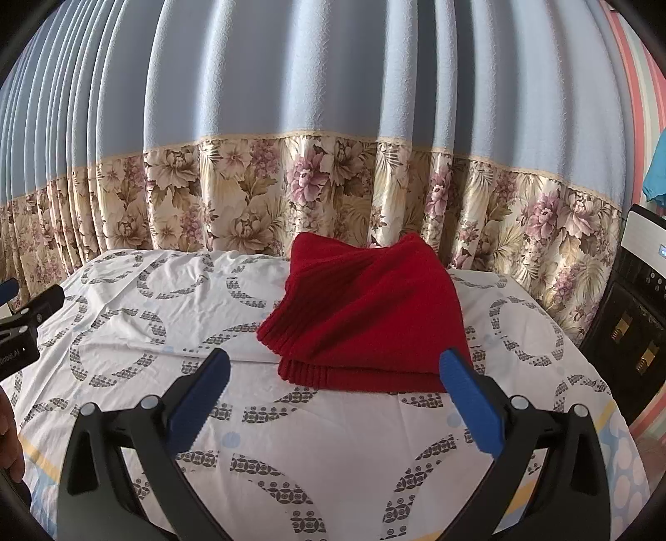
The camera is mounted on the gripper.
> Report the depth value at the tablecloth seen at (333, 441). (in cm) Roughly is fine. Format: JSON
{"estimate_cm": 18}
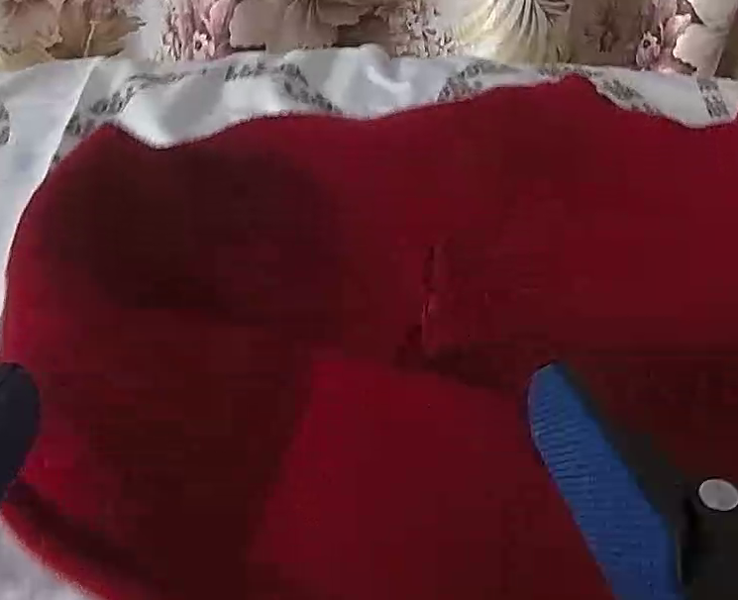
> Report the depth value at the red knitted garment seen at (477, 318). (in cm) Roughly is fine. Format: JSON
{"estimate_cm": 21}
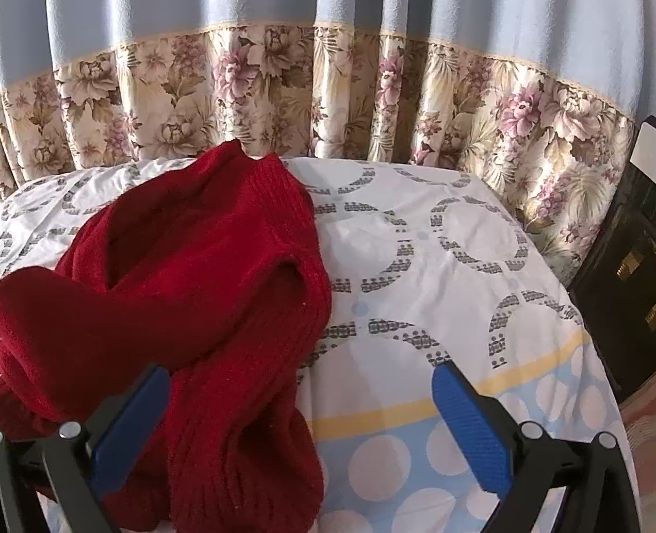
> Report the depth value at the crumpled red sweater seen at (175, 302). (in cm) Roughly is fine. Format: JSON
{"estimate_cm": 23}
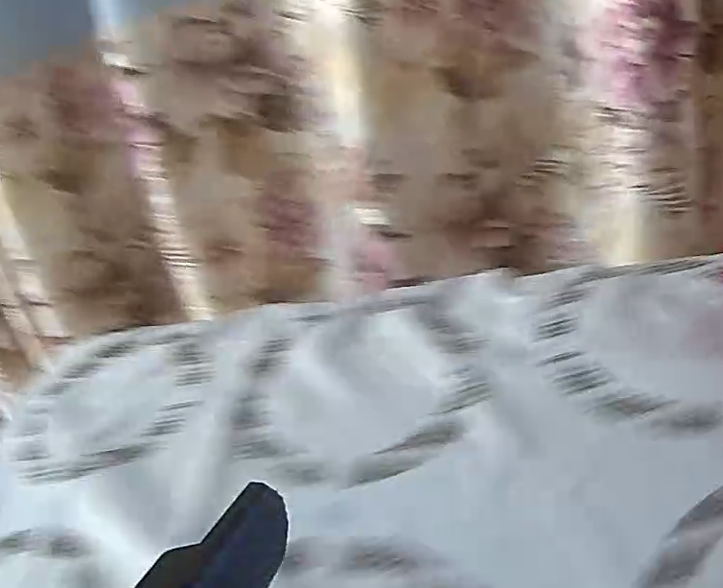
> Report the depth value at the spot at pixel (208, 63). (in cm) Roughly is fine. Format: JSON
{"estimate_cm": 55}
